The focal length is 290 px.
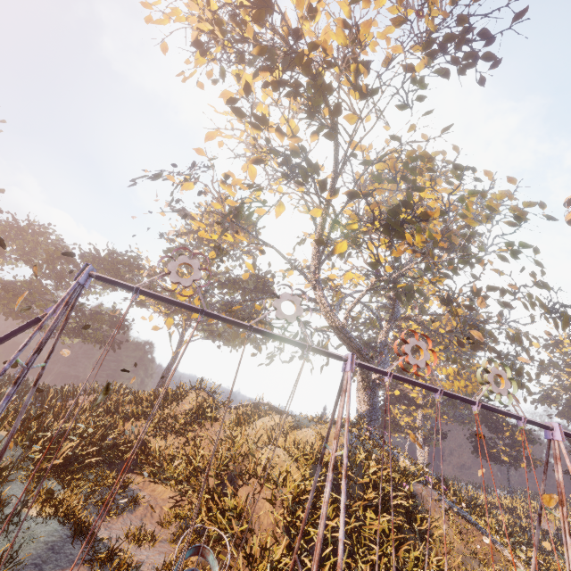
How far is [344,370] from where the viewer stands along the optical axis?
6.59 m

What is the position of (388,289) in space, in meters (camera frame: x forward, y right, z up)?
(21.86, 7.89, -0.31)

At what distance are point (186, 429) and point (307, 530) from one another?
9525 mm

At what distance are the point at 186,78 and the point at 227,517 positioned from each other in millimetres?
20814

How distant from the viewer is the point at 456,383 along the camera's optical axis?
127ft

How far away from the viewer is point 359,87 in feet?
48.6

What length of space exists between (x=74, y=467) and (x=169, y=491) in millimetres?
4002

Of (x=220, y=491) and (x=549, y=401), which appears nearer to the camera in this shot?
(x=220, y=491)

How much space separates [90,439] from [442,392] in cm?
1617

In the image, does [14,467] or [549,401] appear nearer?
[14,467]

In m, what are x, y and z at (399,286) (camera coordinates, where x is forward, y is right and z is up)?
(20.39, 8.12, -0.10)

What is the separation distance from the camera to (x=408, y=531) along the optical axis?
39.2ft

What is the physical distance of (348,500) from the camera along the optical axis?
35.6 ft

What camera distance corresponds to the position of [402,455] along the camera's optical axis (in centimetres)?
1914

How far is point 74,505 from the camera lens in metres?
9.12

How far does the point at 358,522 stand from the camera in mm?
10930

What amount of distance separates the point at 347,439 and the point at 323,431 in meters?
12.3

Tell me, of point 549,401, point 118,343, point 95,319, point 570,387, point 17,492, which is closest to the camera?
point 17,492

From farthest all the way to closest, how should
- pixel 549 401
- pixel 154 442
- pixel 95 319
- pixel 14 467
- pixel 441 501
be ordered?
1. pixel 549 401
2. pixel 95 319
3. pixel 154 442
4. pixel 441 501
5. pixel 14 467

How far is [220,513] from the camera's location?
10.6 m

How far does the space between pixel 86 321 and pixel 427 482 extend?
3661 centimetres

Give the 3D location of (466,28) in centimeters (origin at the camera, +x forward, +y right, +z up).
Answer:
(1369, 866, 1234)

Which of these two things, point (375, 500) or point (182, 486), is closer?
point (375, 500)
